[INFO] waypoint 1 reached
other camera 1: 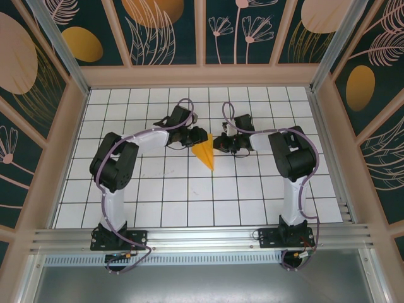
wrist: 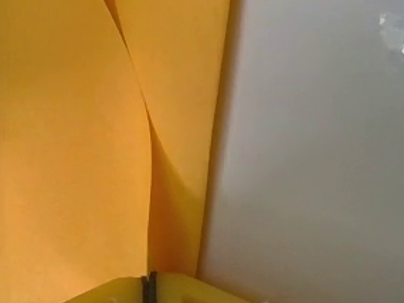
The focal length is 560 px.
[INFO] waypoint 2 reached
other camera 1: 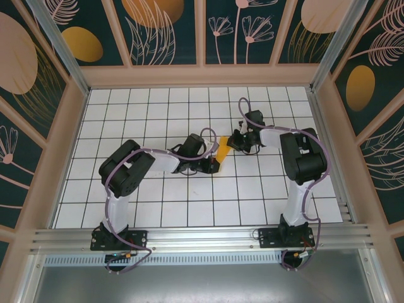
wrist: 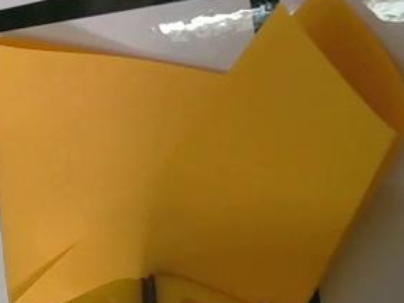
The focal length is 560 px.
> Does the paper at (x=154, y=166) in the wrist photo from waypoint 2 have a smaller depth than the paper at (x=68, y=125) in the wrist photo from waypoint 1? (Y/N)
Y
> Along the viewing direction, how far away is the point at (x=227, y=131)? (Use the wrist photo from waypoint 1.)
About 86 millimeters
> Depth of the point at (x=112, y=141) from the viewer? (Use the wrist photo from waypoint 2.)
About 88 millimeters
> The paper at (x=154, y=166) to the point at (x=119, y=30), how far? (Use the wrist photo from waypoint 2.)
About 21 millimeters
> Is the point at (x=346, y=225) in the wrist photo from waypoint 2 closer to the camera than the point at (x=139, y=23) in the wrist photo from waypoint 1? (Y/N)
Y
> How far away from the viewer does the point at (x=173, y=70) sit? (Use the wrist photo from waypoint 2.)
About 78 millimeters
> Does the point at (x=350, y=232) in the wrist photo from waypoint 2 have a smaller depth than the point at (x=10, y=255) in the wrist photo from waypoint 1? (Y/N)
Y
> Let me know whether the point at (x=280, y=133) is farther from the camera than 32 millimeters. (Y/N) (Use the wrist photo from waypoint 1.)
Y
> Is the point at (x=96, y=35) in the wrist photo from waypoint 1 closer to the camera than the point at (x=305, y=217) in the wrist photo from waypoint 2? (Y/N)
N
